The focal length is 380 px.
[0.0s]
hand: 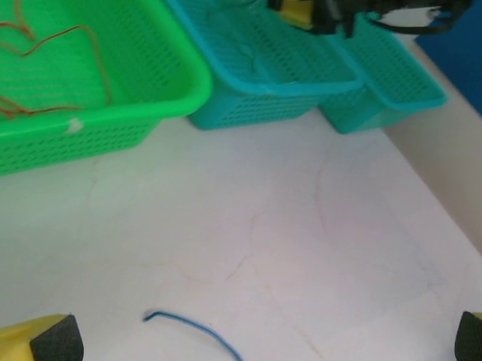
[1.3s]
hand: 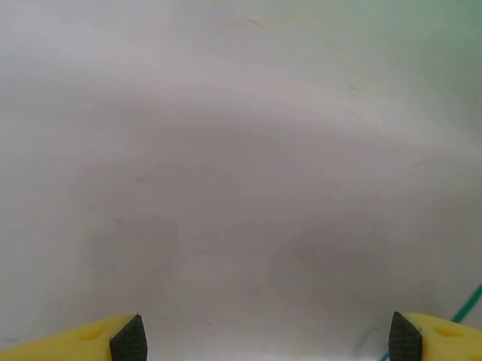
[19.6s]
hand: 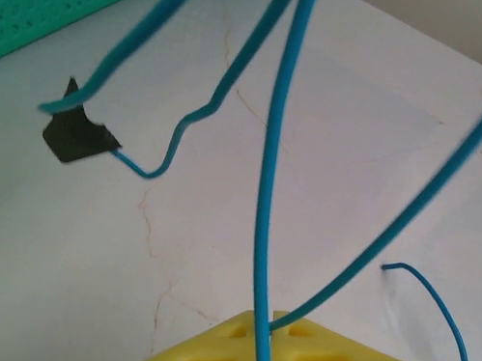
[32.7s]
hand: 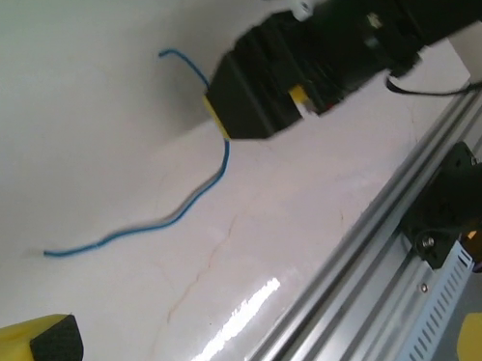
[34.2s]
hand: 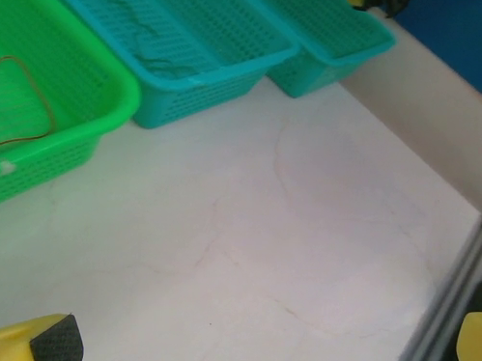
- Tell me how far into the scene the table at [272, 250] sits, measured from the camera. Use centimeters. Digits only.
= 42.9
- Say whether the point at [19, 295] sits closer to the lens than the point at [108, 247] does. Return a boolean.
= True
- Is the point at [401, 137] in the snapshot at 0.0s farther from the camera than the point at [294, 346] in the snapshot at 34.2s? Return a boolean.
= True
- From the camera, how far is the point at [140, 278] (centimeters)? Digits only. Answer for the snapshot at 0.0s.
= 31.2
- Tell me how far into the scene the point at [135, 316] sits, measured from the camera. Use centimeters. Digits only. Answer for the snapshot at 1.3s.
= 8.9
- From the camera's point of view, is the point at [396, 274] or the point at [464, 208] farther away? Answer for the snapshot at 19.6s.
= point at [464, 208]
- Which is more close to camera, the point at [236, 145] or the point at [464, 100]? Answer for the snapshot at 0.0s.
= point at [236, 145]
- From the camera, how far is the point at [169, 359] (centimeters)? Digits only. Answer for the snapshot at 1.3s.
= 13.1
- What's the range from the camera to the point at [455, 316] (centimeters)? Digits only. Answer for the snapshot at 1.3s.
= 16.4
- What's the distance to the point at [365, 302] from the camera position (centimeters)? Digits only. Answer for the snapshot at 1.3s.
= 15.4
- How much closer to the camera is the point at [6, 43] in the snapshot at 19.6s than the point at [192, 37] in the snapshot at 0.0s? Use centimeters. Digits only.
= 14.5
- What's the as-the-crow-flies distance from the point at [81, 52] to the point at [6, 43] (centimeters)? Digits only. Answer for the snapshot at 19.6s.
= 4.3
